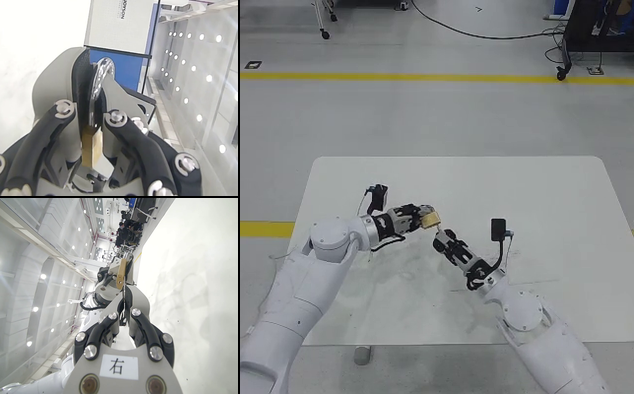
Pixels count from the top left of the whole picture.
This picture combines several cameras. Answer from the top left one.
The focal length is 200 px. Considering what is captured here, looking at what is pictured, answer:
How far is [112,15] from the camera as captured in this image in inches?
114.49

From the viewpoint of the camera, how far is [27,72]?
1.020ft

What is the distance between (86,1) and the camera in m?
0.569

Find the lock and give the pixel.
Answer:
(90, 147)

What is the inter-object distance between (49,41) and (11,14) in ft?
0.461

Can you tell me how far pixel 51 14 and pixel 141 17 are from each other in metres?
2.786

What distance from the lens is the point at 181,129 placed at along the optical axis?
8.457 meters

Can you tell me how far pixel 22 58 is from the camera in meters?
0.281

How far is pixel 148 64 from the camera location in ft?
10.384

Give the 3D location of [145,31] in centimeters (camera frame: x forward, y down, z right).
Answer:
(296.2, -100.9, 41.2)

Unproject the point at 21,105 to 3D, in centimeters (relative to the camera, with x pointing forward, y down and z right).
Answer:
(32.2, 1.5, -16.4)

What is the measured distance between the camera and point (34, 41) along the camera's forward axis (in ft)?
0.994

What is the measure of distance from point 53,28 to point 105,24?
278.8 centimetres

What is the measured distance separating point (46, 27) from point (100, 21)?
2835 millimetres

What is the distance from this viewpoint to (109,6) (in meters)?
2.855
